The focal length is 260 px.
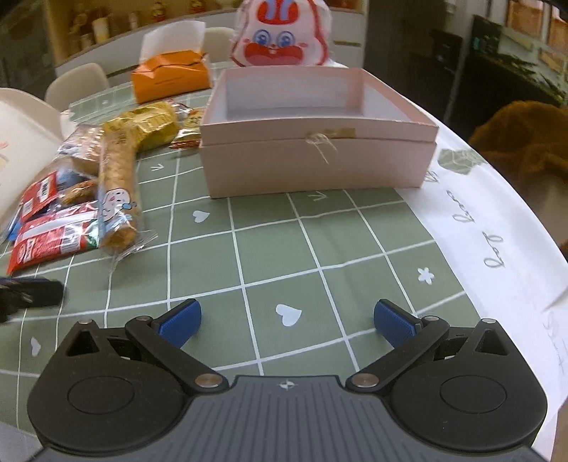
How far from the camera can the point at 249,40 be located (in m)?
0.413

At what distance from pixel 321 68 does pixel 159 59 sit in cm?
31.5

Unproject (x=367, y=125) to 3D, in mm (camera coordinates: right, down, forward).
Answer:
(62, -86, 180)

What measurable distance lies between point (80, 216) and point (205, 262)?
14.3cm

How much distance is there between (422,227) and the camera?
0.194 metres

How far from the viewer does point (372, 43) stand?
2.088 metres

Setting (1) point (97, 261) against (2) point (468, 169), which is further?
(2) point (468, 169)

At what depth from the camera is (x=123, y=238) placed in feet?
0.532

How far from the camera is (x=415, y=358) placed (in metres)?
0.062

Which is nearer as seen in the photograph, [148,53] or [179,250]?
[179,250]

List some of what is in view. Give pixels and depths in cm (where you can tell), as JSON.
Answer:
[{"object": "open pink box", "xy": [319, 167], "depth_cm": 20.5}, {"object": "rabbit-face bag", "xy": [280, 36], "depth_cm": 39.6}, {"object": "long red wrapper", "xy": [53, 238]}, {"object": "brown fuzzy seat", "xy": [521, 142]}, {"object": "long biscuit pack", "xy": [117, 185], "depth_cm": 18.2}, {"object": "orange tissue box", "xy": [170, 78], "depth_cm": 39.7}]

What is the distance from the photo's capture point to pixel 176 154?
0.272 meters

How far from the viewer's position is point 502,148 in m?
0.438

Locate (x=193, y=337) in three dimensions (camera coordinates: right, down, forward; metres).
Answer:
(-0.052, 0.056, 0.139)

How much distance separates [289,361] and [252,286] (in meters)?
0.053

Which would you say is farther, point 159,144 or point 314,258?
point 159,144

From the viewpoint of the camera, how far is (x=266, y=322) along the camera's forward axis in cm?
14.6

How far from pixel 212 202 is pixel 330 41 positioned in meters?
0.429
